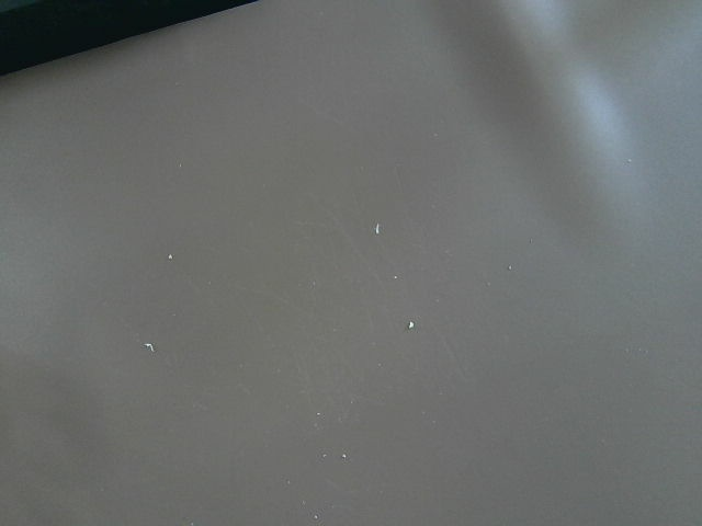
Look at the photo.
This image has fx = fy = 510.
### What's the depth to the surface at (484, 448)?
334 millimeters

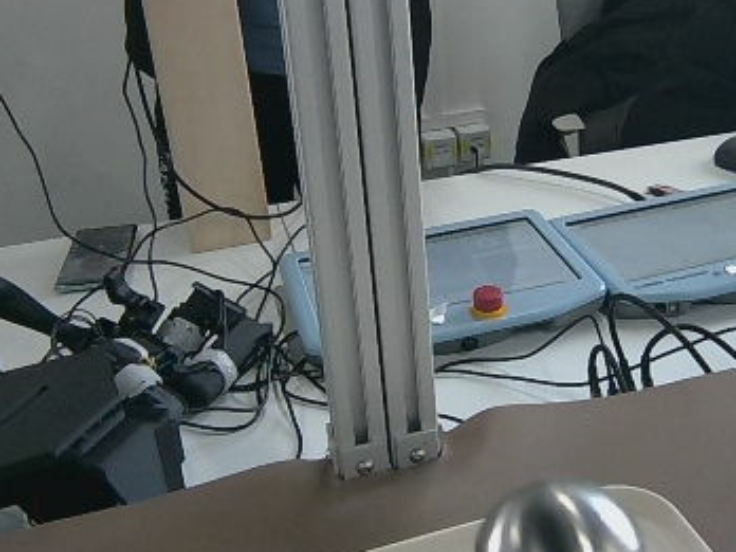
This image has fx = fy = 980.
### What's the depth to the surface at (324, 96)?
509 millimeters

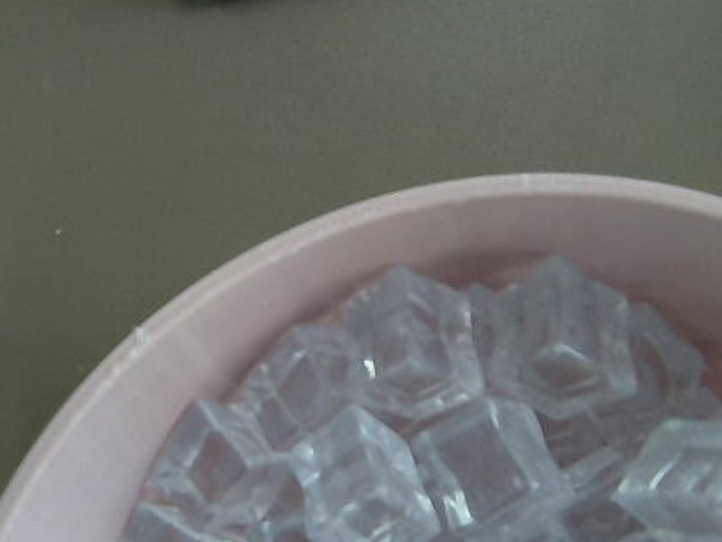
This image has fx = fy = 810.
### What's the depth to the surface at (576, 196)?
134 millimeters

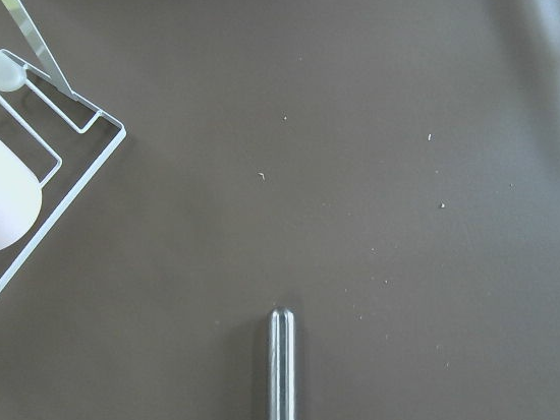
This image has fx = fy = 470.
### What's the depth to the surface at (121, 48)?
426 millimeters

